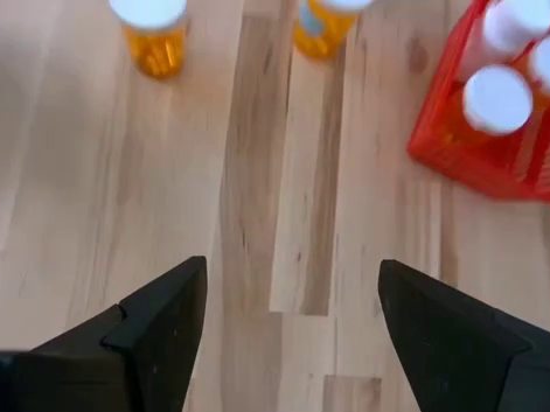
Camera frame vertical offset sign from the gripper's centerline for the pill bottle at <140, 19>: Up.
the basket at <522, 167> side relative to gripper (left/right): Right.
fingertip advance needed to reach the pill bottle at <140, 19>: 14.4 centimetres.
the pill bottle at <140, 19> left-right offset from the gripper axis: Left by 8.2 centimetres.
forward reach from fingertips to the basket at <522, 167>: 19.9 centimetres.
